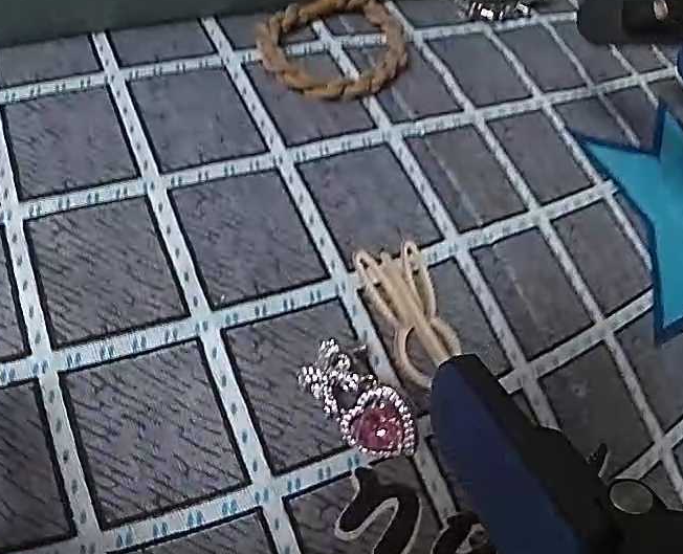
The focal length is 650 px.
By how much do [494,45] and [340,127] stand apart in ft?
0.314

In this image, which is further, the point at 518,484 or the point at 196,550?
the point at 196,550

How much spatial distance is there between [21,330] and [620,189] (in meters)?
0.210

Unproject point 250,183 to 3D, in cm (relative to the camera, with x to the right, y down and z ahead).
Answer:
(-2.5, -2.6, 17.8)

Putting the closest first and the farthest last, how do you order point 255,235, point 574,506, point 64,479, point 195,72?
1. point 574,506
2. point 64,479
3. point 255,235
4. point 195,72

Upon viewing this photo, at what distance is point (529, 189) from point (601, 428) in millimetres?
83

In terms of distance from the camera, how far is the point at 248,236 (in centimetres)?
16.9

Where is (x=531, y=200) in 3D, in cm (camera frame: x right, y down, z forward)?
(6.5, -2.3, 21.2)

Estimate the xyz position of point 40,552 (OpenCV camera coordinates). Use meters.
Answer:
(-0.058, 0.060, 0.116)

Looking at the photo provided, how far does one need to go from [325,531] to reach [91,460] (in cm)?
5.4

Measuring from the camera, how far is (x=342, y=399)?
156 millimetres

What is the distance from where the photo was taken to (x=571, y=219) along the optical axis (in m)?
0.214

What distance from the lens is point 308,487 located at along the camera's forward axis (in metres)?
0.143

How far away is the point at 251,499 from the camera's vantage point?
5.41 inches

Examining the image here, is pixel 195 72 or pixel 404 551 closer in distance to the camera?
pixel 404 551

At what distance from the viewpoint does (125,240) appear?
157mm

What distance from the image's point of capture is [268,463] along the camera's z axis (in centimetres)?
14.3

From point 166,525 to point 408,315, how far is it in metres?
0.082

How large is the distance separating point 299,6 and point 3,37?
0.342ft

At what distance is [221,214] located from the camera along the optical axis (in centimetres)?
17.0

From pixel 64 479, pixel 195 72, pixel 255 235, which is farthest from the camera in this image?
pixel 195 72

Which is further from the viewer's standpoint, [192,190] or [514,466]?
[192,190]

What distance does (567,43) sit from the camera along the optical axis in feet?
0.895
